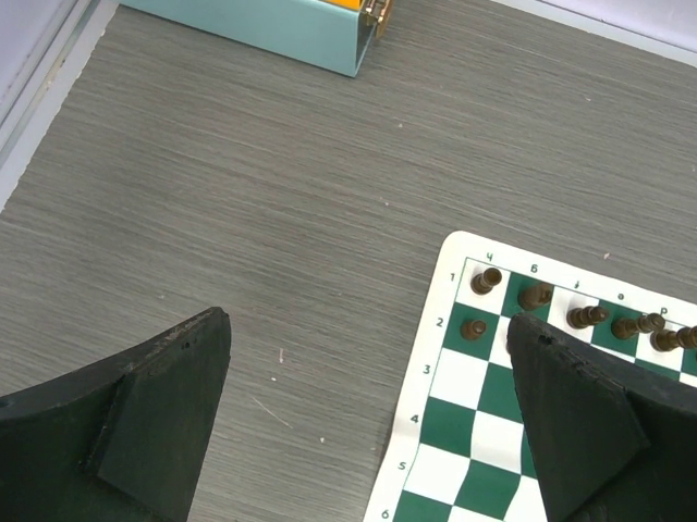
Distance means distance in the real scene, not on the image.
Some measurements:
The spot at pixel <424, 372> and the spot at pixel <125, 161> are 28.8 cm apart.
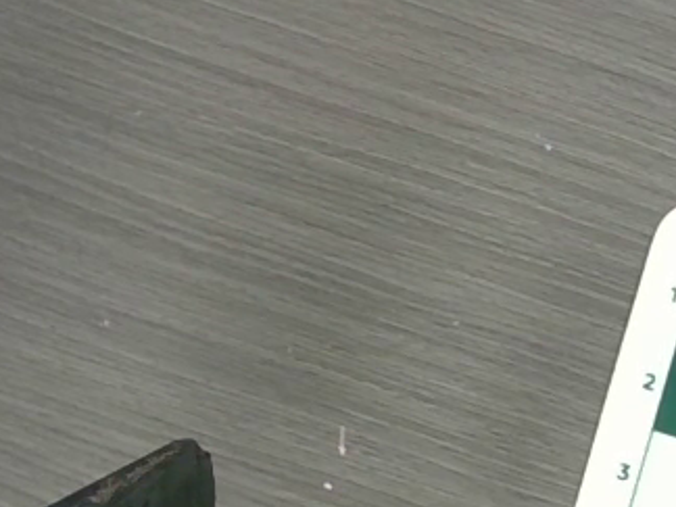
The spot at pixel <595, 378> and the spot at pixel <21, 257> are 22.6 cm apart.
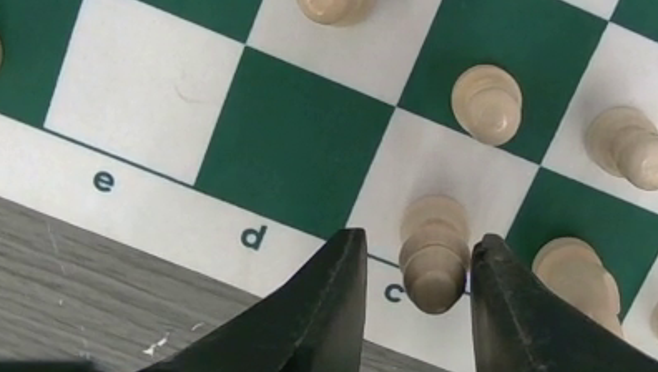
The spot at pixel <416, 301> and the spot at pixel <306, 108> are 5.7 cm apart.
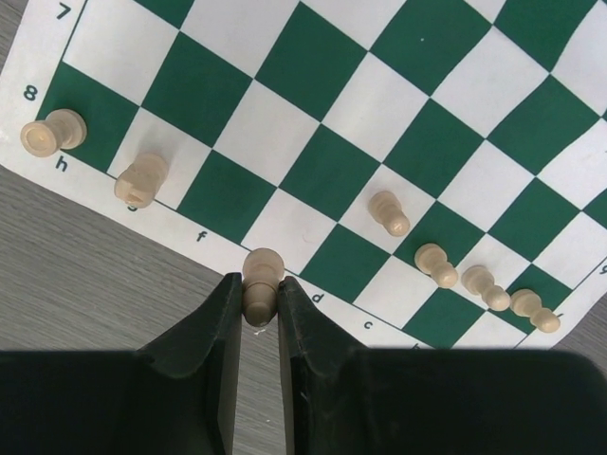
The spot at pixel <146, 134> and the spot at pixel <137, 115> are 0.9 cm apart.
